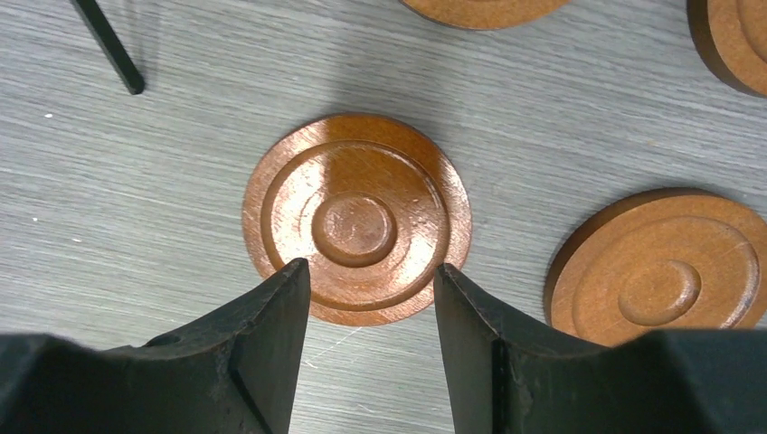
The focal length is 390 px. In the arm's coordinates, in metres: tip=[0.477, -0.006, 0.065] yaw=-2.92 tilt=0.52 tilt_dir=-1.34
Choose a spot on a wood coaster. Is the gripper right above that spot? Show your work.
Wood coaster: pixel (355, 205)
Going straight down, the gripper lands at: (372, 228)
Gap right in the picture ≈ -0.008 m
Gap up in the picture ≈ 0.012 m
Picture right, in the arm's axes = (cos(yaw), sin(yaw)) = (cos(-2.92), sin(-2.92)) = (-0.976, -0.220)
Picture up, in the arm's axes = (-sin(yaw), cos(yaw)) = (0.220, -0.976)
Move = gap right · picture right + gap up · picture up = -0.008 · (-0.976, -0.220) + 0.012 · (0.220, -0.976) = (0.010, -0.010) m
Target = tip + move = (0.477, -0.006) + (0.010, -0.010) = (0.487, -0.016) m
Length of the move = √(0.010² + (-0.010)²) = 0.014 m
Lined up (within 0.02 m)? 0.014 < 0.02, so yes
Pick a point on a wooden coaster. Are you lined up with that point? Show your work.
Wooden coaster: pixel (728, 22)
Going straight down, the gripper lands at: (372, 228)
Gap right in the picture ≈ 0.138 m
Gap up in the picture ≈ 0.090 m
Picture right, in the arm's axes = (cos(yaw), sin(yaw)) = (cos(-2.92), sin(-2.92)) = (-0.976, -0.220)
Picture up, in the arm's axes = (-sin(yaw), cos(yaw)) = (0.220, -0.976)
Move = gap right · picture right + gap up · picture up = 0.138 · (-0.976, -0.220) + 0.090 · (0.220, -0.976) = (-0.115, -0.118) m
Target = tip + move = (0.477, -0.006) + (-0.115, -0.118) = (0.362, -0.124) m
Length of the move = √((-0.115)² + (-0.118)²) = 0.165 m
Lined up (within 0.02 m)? 0.165 ≥ 0.02, so no
